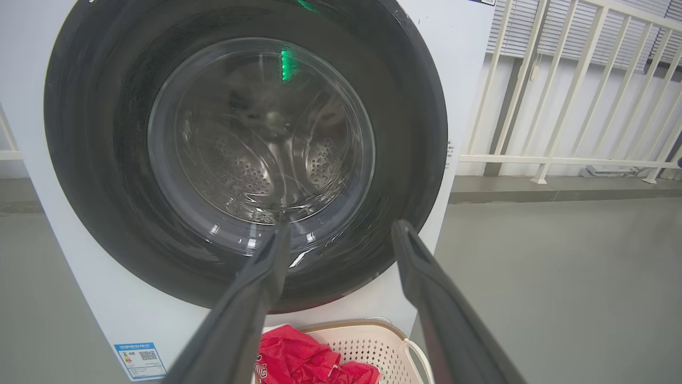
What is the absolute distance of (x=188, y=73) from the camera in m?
0.291

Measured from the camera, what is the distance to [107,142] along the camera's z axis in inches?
11.13

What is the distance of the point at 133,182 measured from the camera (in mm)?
314

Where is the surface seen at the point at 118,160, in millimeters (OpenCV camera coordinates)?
(-263, -31, 297)

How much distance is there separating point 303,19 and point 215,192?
271 mm

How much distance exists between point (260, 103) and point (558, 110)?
5.828ft

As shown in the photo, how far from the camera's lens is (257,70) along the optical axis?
1.021 ft

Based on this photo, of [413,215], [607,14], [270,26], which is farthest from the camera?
[607,14]

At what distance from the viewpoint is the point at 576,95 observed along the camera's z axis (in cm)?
136.1

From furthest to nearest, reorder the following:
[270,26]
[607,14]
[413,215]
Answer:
[607,14], [413,215], [270,26]

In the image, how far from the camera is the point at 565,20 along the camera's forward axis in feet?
3.924

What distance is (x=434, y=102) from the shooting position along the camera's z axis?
32.0 cm

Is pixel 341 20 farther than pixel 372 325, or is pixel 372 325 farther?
pixel 372 325

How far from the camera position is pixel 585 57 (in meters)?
1.279

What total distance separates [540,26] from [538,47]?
0.099 metres

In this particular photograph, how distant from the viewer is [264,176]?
401 millimetres

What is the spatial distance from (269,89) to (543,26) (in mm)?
1563

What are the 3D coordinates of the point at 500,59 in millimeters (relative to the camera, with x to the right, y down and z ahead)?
(825, -661, 1319)

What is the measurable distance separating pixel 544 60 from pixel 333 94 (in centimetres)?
154.8

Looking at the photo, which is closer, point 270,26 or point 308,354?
point 270,26

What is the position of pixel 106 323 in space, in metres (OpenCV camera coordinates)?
(-0.384, 0.223, 0.404)

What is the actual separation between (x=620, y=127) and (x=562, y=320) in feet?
5.292

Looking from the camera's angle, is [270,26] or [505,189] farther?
[505,189]
